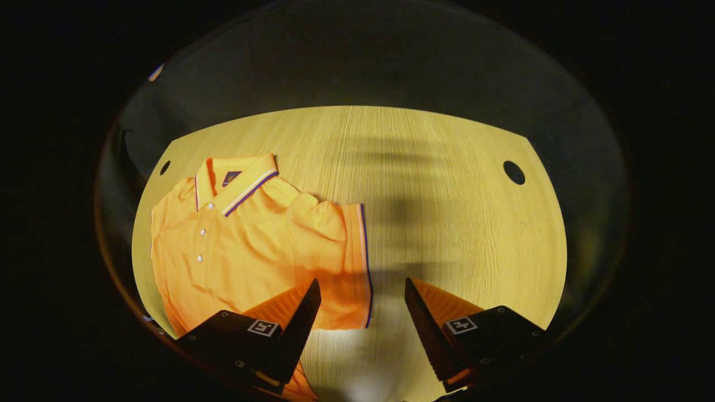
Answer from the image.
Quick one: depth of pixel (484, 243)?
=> roughly 17.8 centimetres
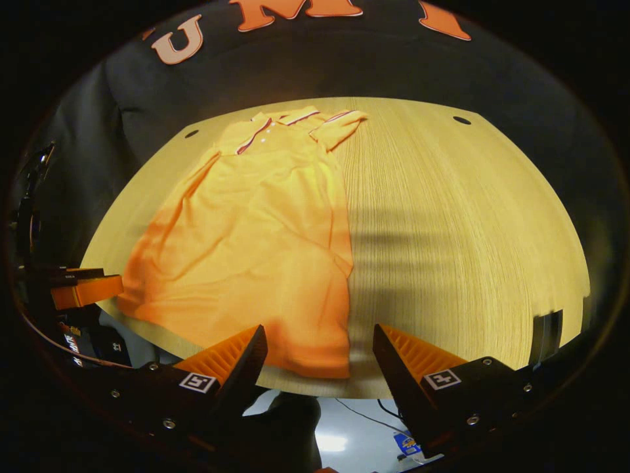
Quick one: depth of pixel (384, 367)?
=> roughly 10.9 centimetres
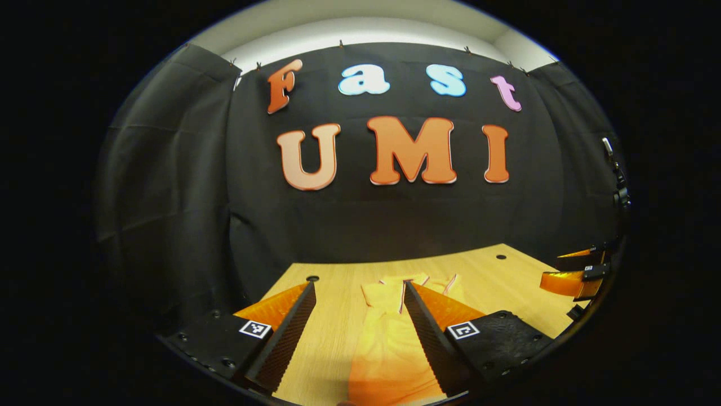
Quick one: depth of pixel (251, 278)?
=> roughly 77.9 centimetres
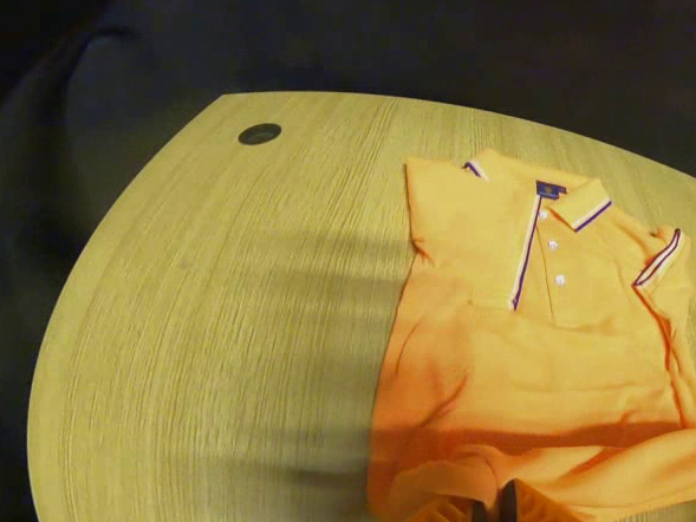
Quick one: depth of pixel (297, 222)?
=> roughly 37.6 centimetres
